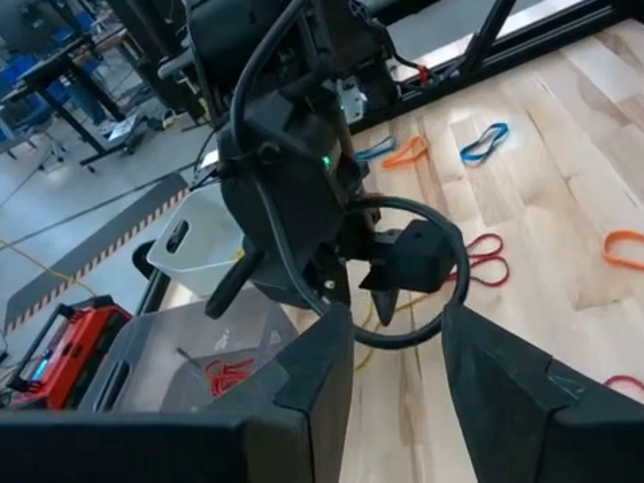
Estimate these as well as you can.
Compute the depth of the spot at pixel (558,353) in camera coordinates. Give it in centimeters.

Around 31.1 cm.

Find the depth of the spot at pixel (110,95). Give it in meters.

The depth is 4.982 m.

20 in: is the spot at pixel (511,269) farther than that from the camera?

No

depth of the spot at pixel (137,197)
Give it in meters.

3.570 m, roughly.

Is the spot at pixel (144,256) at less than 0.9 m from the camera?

Yes

